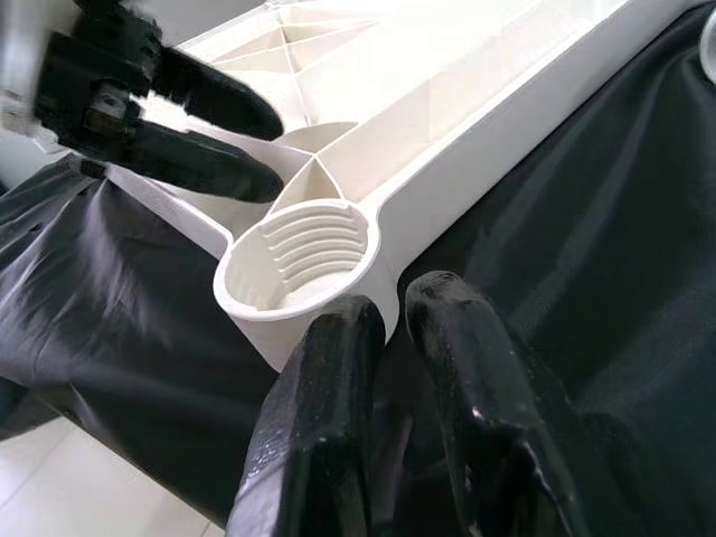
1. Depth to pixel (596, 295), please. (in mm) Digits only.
141
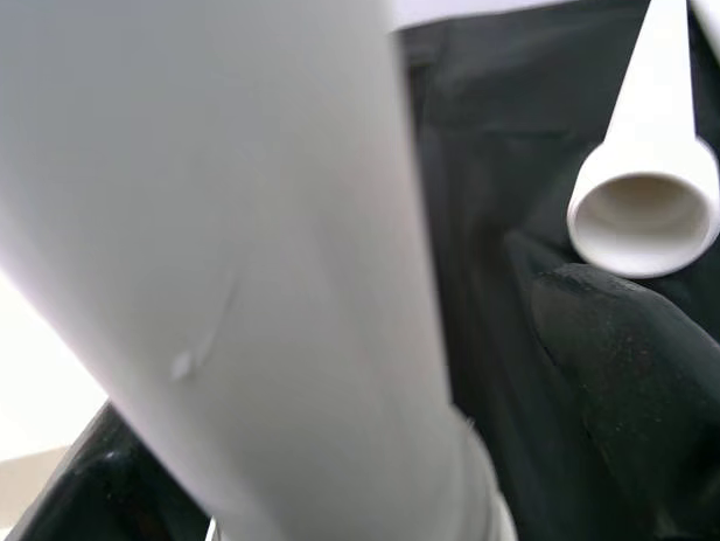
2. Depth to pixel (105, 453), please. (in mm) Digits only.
63
